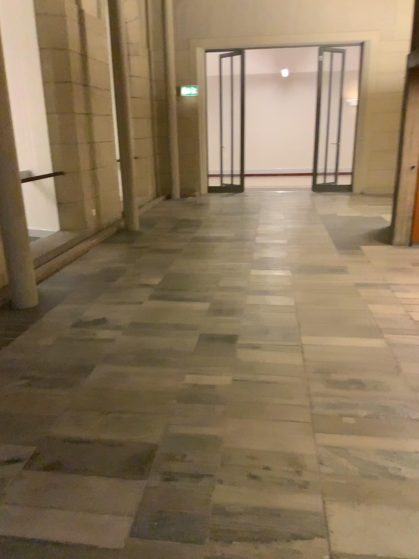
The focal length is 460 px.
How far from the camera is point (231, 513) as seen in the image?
1854 millimetres

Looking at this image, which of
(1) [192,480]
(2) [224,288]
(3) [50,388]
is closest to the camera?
(1) [192,480]

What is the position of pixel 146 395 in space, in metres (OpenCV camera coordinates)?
(-0.36, 0.71, 2.71)

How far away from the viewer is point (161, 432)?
7.79 feet

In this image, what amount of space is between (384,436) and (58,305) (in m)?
2.87

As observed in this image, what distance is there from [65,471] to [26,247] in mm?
2504

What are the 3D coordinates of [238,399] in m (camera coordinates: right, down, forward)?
(0.17, 0.72, 2.66)

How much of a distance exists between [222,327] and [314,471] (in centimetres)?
164

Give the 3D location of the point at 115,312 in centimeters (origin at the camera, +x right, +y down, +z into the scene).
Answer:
(-79, 33, 393)

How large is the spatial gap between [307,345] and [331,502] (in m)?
1.48

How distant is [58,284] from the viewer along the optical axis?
4668 millimetres

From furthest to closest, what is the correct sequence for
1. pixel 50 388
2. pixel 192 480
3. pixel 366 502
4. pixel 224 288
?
1. pixel 224 288
2. pixel 50 388
3. pixel 192 480
4. pixel 366 502

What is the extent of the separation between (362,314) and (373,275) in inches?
44.4

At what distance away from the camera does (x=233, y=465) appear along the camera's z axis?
2.13 meters

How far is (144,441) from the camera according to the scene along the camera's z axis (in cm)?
231

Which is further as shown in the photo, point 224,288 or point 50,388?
point 224,288

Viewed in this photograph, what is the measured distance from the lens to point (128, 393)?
2.73m

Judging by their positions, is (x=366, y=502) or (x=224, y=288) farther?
(x=224, y=288)

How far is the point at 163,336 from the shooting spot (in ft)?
11.4

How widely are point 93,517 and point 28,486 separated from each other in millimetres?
360

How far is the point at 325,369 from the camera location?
299 cm

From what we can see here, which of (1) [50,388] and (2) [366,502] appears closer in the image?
(2) [366,502]

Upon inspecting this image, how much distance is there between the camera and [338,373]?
2934 mm
